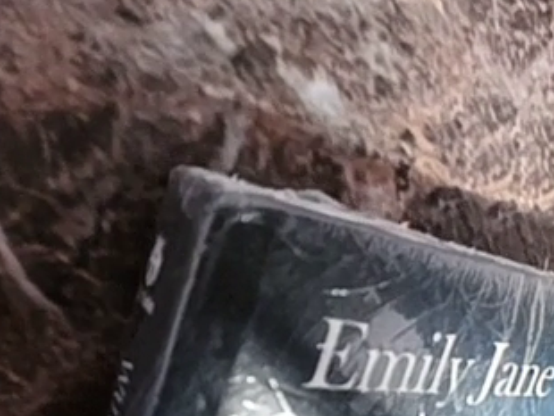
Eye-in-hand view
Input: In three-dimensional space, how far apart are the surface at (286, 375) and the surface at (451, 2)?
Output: roughly 0.075 meters
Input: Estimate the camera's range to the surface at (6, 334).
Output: 0.081 meters.
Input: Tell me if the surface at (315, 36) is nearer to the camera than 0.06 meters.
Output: no
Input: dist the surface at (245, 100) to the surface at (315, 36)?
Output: Straight line: 0.016 meters.
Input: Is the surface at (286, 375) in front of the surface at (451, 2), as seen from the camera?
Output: yes
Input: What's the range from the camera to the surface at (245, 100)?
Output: I'd estimate 0.093 meters.
